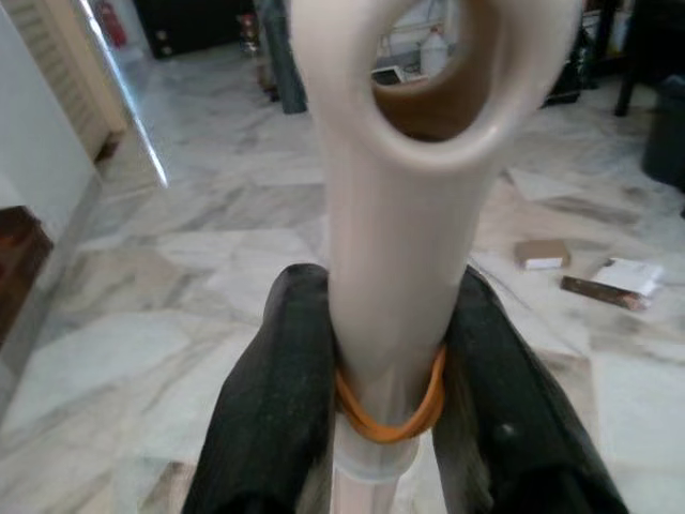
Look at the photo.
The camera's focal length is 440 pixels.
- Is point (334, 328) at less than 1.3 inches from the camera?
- no
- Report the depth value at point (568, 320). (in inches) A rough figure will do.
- 41 inches
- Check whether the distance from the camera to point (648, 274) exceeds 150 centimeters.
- no
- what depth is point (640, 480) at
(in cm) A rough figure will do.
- 78 centimeters
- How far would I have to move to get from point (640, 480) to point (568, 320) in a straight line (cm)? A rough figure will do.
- 36 centimeters
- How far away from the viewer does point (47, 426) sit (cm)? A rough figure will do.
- 100 centimeters
